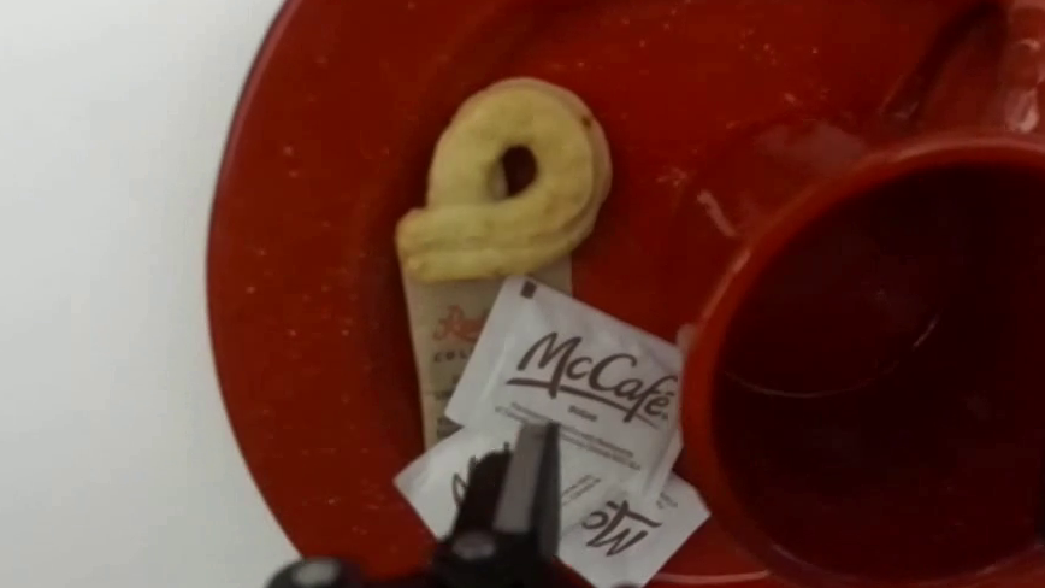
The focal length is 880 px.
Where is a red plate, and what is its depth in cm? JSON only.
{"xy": [712, 28], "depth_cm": 21.4}
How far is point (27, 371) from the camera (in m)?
0.24
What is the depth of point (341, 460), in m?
0.24
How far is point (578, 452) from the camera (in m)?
0.24
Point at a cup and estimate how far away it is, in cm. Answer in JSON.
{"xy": [948, 315], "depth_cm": 23.8}
